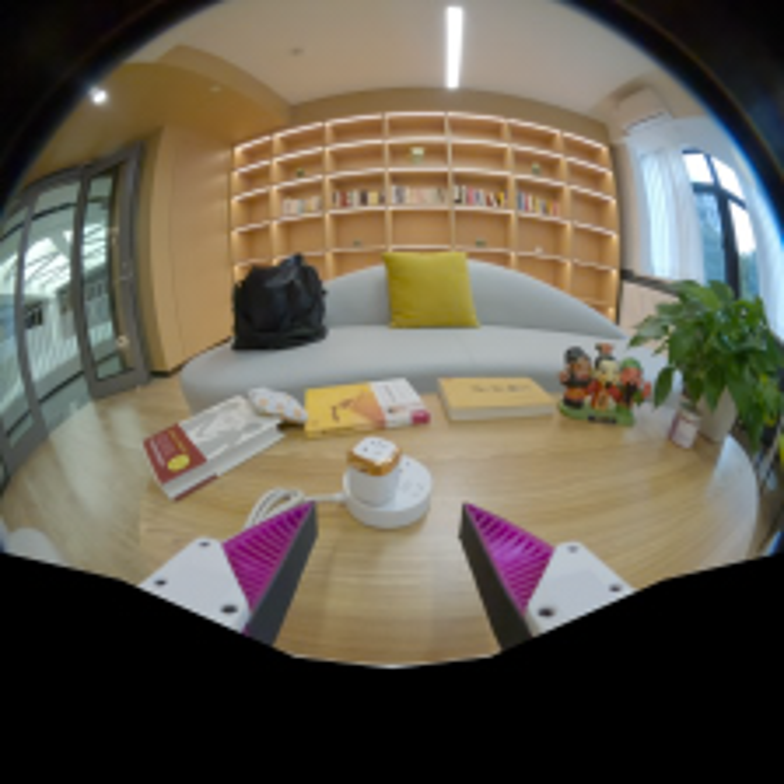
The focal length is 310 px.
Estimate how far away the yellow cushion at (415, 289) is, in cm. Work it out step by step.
Real size ≈ 34.5 cm
Endpoints: (388, 291), (465, 286)
Size in pixels = sqrt((465 - 388)^2 + (291 - 286)^2) = 77 px
Distance = focal length * real size / size in pixels = 310 * 34.5 / 77 = 138.9 cm
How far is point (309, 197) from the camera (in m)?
2.442
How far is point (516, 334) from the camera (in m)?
1.241
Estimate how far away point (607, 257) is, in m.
2.306
